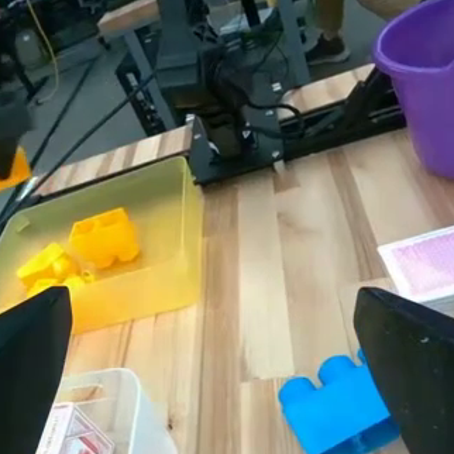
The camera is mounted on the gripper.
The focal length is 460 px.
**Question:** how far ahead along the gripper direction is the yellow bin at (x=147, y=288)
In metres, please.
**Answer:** Around 0.292m

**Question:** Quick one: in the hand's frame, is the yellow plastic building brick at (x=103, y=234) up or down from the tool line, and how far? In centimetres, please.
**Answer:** Down: 12.4cm

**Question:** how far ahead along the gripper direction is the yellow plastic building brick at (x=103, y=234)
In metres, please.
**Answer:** Around 0.386m

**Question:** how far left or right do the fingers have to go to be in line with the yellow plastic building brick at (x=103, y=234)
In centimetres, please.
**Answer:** Left: 9.3cm

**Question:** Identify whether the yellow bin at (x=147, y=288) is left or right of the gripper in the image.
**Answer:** Left

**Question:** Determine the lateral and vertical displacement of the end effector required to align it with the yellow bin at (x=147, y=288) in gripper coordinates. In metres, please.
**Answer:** Left: 0.039m, down: 0.143m

